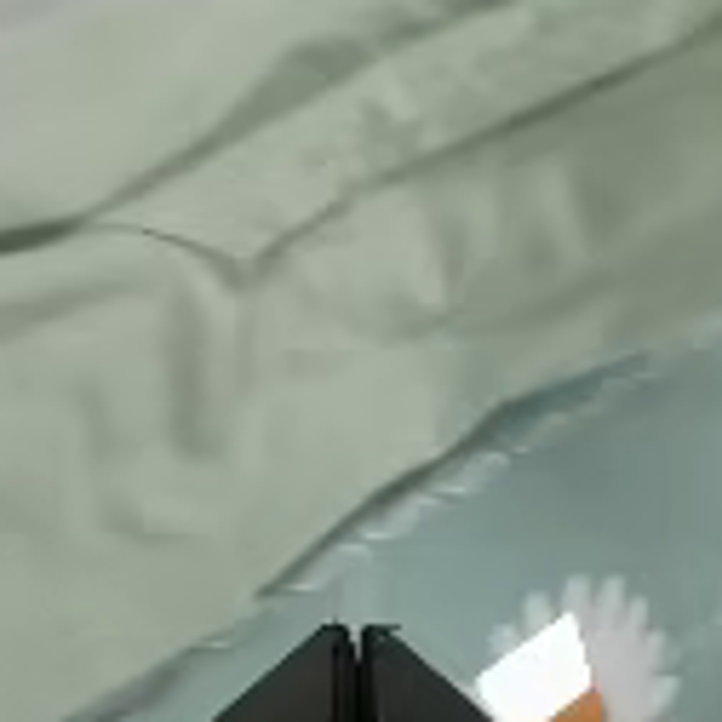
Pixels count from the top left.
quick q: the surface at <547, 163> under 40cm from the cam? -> No
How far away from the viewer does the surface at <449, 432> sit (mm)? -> I'd estimate 447mm.
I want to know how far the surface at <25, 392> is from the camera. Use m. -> Somewhere near 0.35m.
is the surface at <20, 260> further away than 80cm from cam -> No
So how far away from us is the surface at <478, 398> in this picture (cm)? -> The camera is 46cm from the surface at <478, 398>.
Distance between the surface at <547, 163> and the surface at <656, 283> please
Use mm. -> That's roughly 72mm.
